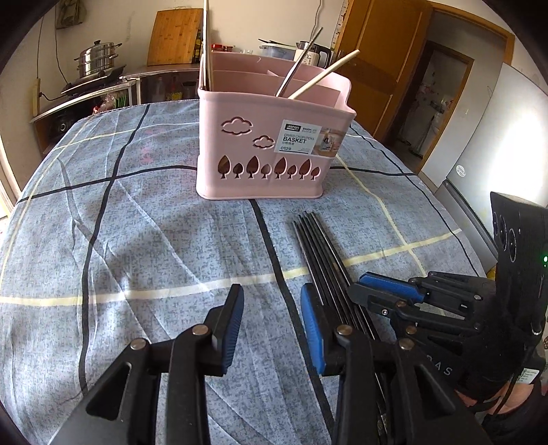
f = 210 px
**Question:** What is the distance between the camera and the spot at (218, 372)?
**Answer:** 64 millimeters

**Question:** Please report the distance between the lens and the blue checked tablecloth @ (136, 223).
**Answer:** 165 millimeters

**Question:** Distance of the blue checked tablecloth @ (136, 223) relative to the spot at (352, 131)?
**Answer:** 504 millimeters

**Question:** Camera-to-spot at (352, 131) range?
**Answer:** 455 millimeters

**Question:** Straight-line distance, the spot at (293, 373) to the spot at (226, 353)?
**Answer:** 75 millimeters

